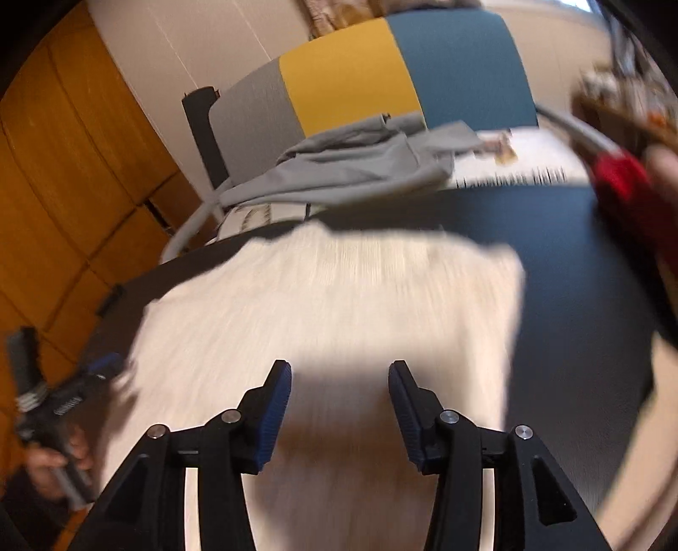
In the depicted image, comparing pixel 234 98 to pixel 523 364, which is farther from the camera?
pixel 234 98

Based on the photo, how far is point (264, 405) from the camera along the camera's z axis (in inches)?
3.21

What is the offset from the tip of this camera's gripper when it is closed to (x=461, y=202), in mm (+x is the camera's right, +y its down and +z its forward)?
(115, -124, 85)

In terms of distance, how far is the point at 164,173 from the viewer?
105.2 centimetres

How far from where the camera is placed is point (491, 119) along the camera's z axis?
54.1 cm

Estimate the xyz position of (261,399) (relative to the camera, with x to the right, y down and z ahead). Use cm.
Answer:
(-2.7, 3.6, 8.4)

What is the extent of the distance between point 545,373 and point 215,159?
111.3 centimetres

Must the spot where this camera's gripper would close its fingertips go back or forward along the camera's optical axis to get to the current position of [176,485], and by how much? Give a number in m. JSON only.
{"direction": "back", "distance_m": 0.084}

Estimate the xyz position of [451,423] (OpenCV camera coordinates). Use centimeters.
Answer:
(3.5, 3.9, 6.8)

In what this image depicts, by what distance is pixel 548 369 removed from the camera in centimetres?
11.0

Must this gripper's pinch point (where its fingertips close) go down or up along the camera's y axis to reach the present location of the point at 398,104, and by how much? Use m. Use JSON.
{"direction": "up", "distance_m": 0.593}

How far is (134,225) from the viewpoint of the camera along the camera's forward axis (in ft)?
2.903

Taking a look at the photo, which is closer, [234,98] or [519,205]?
[519,205]

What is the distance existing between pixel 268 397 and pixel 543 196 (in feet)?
0.998

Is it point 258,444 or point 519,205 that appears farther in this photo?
point 519,205

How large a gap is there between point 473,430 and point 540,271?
151 mm

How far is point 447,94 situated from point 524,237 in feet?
2.168

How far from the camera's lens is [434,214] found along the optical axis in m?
0.208

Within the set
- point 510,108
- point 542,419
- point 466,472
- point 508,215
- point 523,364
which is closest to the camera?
point 466,472

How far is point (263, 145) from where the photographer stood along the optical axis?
624 millimetres

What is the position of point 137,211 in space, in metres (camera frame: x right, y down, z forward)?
(-0.933, -0.392, 0.893)

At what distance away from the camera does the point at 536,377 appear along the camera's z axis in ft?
0.362

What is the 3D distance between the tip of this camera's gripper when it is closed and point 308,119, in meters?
0.814

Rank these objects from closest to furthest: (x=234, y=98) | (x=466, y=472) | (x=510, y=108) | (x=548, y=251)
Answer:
(x=466, y=472) < (x=548, y=251) < (x=510, y=108) < (x=234, y=98)

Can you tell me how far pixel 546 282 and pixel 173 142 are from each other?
160.5 cm

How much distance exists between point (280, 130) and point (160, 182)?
87.2cm

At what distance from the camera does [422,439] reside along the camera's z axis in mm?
67
